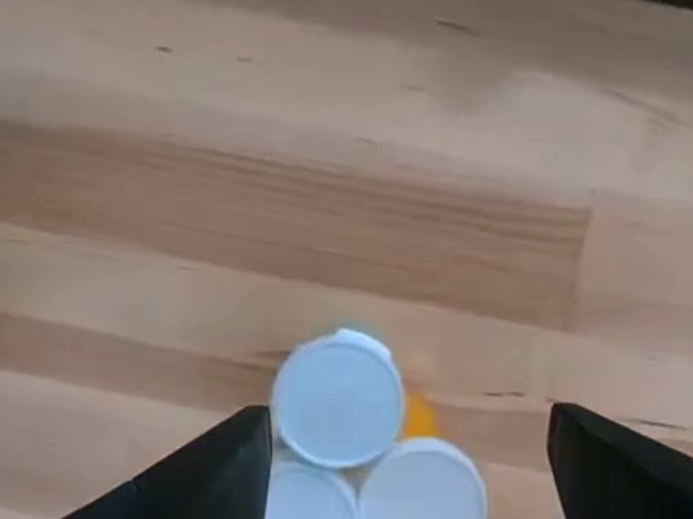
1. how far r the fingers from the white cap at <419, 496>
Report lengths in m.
Approximately 0.019 m.
